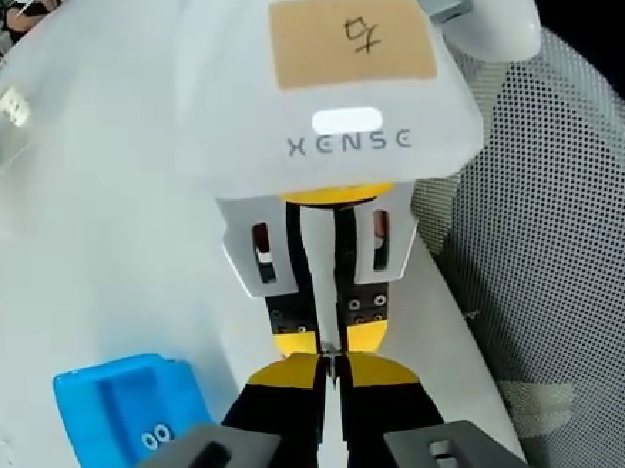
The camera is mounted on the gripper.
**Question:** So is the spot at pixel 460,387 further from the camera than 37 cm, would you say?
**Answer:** No

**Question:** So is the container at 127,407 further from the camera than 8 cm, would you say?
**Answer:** Yes

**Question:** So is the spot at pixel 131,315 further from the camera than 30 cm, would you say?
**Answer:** No

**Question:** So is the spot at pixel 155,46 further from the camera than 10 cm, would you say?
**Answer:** Yes

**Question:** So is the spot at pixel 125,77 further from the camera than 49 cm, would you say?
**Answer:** No

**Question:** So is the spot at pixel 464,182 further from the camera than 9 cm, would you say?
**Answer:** Yes

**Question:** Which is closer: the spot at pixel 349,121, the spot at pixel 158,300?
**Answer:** spot at pixel 349,121

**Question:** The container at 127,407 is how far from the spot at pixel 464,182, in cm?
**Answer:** 33.0

